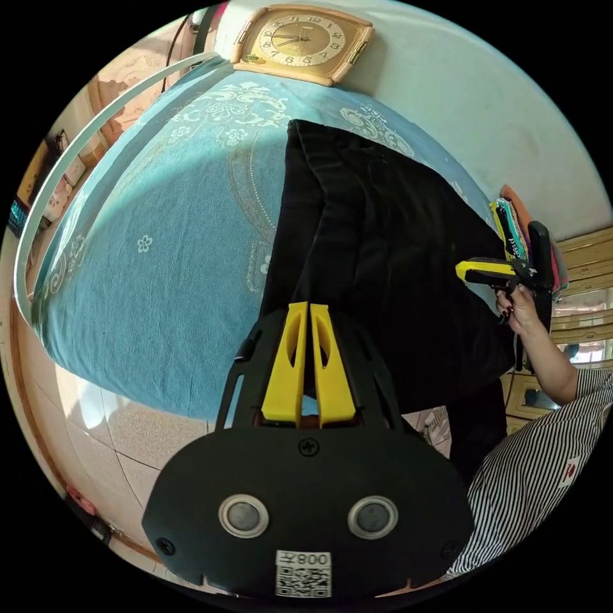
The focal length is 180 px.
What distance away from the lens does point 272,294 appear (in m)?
0.218

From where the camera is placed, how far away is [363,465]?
4.2 cm

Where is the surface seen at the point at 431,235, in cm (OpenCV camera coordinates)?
(25.9, -16.0, 30.5)

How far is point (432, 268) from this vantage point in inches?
11.45

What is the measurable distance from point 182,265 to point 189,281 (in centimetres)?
2.4

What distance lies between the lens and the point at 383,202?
278 millimetres

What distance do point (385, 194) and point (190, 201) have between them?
1.118ft

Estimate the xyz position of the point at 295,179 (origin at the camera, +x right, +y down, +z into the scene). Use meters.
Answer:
(-0.021, -0.211, 0.242)

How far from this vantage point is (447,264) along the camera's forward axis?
0.298 metres

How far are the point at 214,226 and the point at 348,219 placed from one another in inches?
7.53

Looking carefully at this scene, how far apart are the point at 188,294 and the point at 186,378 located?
104mm

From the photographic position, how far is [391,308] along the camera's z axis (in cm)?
25.9

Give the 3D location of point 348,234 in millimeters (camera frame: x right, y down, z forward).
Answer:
(59, -114, 244)

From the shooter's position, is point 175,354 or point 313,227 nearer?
point 175,354

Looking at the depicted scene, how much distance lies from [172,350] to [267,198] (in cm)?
24.7

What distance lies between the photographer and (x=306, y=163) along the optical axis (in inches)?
9.68

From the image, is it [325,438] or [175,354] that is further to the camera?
[175,354]

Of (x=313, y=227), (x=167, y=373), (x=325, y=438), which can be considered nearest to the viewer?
(x=325, y=438)

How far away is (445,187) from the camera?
1.315 feet

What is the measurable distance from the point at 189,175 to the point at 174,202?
56mm

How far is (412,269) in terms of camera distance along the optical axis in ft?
0.906

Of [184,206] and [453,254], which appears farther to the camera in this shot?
[453,254]

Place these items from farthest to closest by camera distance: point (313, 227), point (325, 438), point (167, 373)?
1. point (313, 227)
2. point (167, 373)
3. point (325, 438)
